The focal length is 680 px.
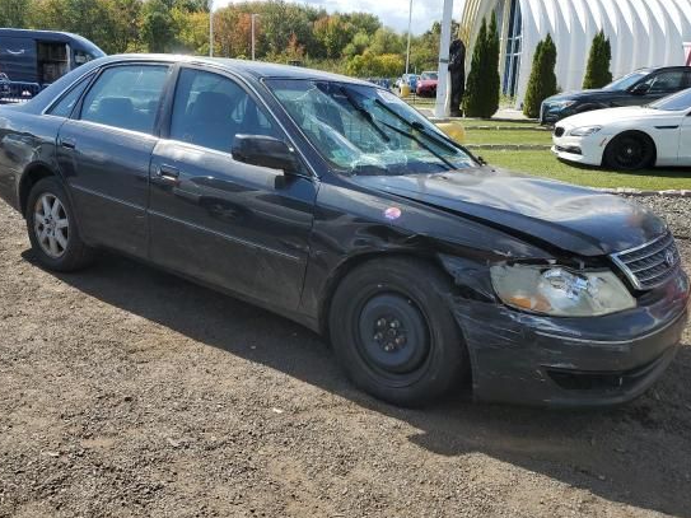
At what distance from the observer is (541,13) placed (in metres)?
31.4

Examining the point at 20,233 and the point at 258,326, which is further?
the point at 20,233

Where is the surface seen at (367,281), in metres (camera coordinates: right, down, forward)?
(0.11, 0.11, 3.35)

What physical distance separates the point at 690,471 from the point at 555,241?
118 cm

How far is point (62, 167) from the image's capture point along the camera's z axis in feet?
15.5

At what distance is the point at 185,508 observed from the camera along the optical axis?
254 centimetres

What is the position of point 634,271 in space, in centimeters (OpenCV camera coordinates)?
(134, 6, 313)

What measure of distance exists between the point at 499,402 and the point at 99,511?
69.6 inches

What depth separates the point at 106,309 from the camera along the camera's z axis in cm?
448

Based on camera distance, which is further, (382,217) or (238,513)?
(382,217)

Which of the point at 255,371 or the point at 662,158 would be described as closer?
the point at 255,371

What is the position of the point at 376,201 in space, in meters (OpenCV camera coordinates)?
(0.15, -0.28, 3.36)

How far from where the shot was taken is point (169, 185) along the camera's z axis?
13.4 feet

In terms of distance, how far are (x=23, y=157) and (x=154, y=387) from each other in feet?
8.27

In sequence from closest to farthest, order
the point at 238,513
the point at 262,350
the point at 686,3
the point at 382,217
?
the point at 238,513 → the point at 382,217 → the point at 262,350 → the point at 686,3

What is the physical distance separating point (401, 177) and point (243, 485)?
1792 mm

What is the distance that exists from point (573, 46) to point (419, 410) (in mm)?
30668

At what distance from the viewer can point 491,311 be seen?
300cm

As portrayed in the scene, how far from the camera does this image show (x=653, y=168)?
37.6 ft

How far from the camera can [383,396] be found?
3.39m

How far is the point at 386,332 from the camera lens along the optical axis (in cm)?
335

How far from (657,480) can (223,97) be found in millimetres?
3081

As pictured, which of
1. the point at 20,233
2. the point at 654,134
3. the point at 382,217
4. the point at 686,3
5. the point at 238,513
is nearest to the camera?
the point at 238,513
